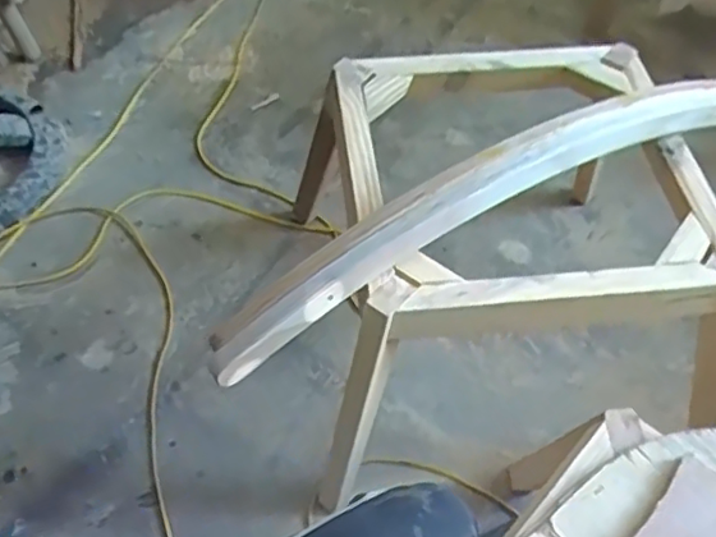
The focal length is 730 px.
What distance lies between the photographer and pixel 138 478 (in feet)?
3.544

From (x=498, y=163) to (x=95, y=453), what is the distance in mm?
733

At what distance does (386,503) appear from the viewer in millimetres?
535

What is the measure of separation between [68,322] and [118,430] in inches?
8.74

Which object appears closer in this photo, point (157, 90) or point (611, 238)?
point (611, 238)

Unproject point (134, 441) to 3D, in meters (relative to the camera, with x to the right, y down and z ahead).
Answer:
(-0.341, 0.265, 1.111)

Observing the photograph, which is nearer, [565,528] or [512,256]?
[565,528]

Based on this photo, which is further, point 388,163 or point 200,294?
point 388,163

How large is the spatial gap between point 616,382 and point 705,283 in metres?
0.373

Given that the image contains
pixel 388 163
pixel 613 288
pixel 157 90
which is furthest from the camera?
pixel 157 90

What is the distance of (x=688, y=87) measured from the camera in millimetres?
1031

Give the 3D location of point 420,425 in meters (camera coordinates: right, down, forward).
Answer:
(0.100, 0.252, 1.168)

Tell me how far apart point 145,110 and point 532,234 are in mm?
964

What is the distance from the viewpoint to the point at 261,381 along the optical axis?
118.0 cm

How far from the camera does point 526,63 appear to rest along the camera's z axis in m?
1.144

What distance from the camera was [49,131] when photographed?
1.476m

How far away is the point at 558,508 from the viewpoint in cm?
65.6

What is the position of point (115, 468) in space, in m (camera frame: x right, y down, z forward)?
(-0.362, 0.299, 1.085)

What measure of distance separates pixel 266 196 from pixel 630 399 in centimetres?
77.3

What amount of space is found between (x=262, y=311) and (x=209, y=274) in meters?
0.540

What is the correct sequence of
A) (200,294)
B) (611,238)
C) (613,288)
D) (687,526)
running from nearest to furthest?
(687,526) < (613,288) < (200,294) < (611,238)

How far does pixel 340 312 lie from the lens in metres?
1.236

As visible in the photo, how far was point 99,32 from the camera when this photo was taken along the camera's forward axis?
1950mm
